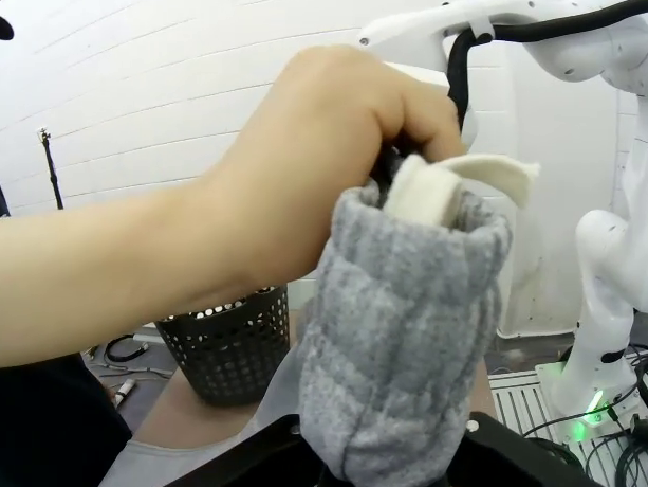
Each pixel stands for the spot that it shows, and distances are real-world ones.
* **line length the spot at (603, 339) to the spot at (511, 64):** 1.26 metres.
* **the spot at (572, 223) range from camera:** 1.54 metres.
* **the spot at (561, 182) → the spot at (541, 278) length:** 0.48 metres.
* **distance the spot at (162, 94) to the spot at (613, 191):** 2.21 metres.
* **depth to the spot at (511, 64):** 1.34 metres.
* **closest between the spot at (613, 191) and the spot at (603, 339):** The spot at (603, 339).
